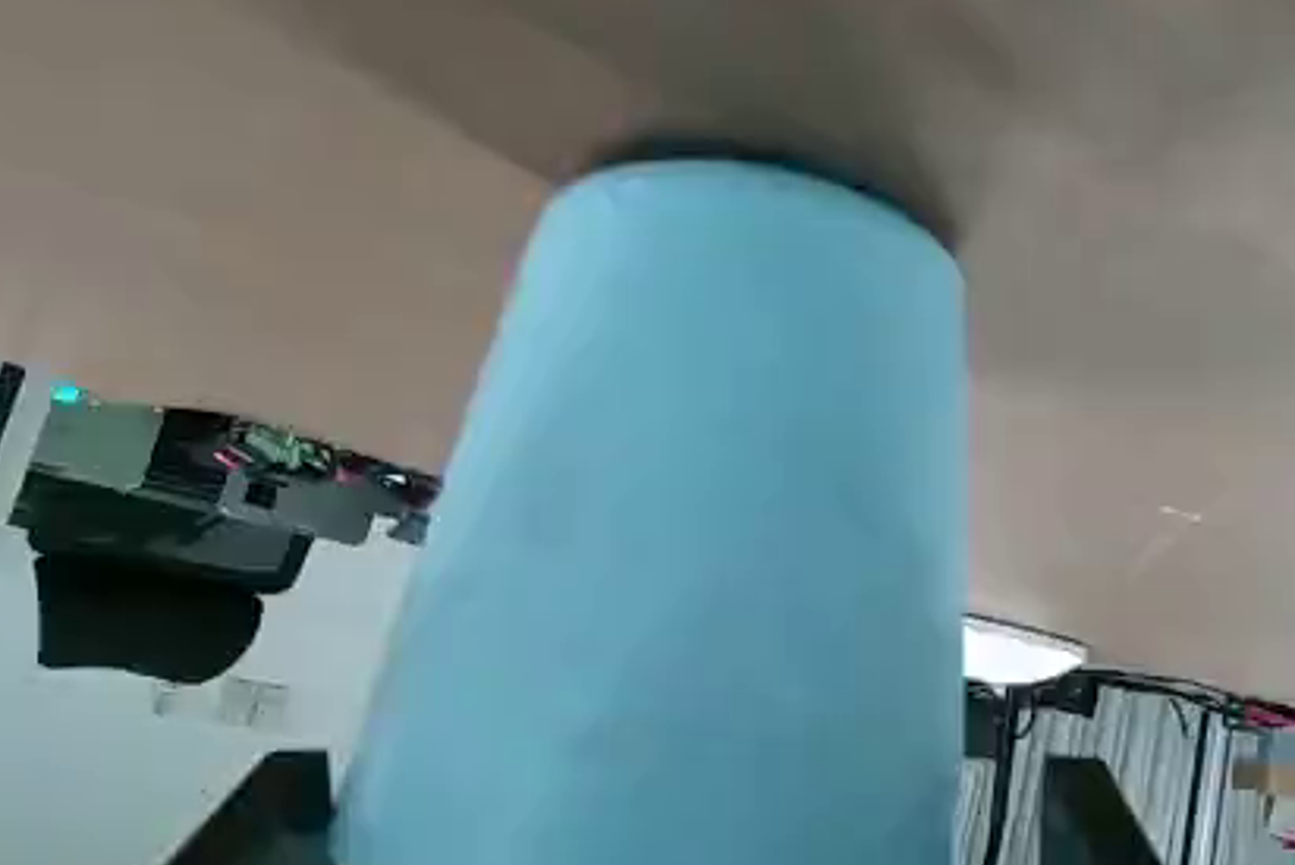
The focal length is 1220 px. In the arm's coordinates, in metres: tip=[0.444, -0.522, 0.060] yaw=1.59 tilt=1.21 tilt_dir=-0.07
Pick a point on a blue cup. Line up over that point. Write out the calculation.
Blue cup: at (667, 725)
Going straight down, the gripper lands at: (822, 240)
Error right in the image ≈ -0.001 m
Error up in the image ≈ 0.045 m (measured parallel to the ground, though from here the point appears below the landing spot)
Image right, in the arm's axes = (cos(yaw), sin(yaw)) = (cos(1.59), sin(1.59)) = (-0.019, 1.000)
Image up, in the arm's axes = (-sin(yaw), cos(yaw)) = (-1.000, -0.019)
Move = error right * image right + error up * image up = -0.001 * (-0.019, 1.000) + 0.045 * (-1.000, -0.019) = (-0.045, -0.002) m
New position = tip + move = (0.444, -0.522) + (-0.045, -0.002) = (0.399, -0.524) m
Length of the move = sqrt((-0.045)^2 + (-0.002)^2) = 0.045 m
Lined up before moving (within 0.02 m)? 0.045 >= 0.02, so no
